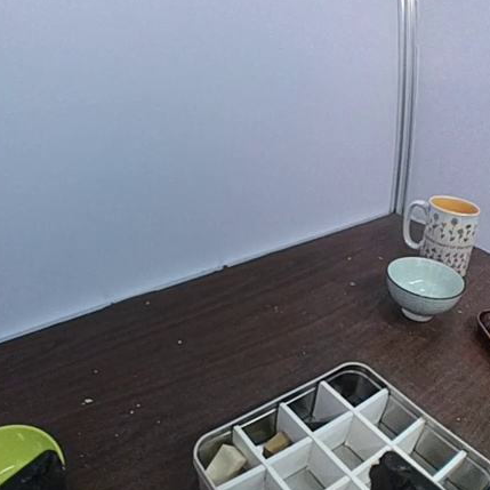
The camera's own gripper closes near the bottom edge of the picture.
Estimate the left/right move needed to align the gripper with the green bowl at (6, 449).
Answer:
7.7 in to the left
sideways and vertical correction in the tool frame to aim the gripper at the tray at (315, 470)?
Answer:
3.2 in to the right; 7.0 in down
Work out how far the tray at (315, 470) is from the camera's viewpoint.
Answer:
11.3 in
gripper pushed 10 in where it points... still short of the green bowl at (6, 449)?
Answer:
no
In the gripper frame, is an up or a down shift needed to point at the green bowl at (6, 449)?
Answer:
down
